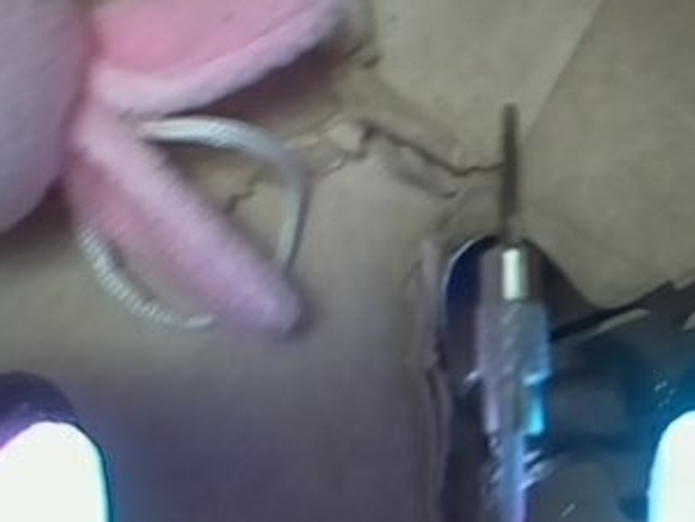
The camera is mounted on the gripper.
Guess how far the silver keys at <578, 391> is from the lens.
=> 0.093 meters
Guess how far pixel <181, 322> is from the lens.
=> 0.094 meters
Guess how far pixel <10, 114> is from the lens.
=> 0.068 meters
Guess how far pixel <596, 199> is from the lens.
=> 0.098 meters
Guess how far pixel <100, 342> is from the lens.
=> 0.094 meters
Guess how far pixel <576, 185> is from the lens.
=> 0.098 meters
